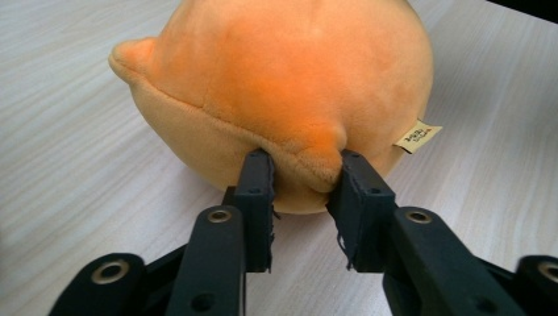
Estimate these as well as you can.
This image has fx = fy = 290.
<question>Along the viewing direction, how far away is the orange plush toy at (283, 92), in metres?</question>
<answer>0.099 metres</answer>
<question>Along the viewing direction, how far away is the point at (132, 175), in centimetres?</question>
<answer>16.5 centimetres</answer>
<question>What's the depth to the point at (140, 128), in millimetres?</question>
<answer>185 millimetres</answer>
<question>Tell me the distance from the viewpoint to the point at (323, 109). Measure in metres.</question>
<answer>0.092 metres</answer>
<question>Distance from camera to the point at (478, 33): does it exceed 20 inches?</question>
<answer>no</answer>
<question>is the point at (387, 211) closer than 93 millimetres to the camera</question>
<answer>yes</answer>
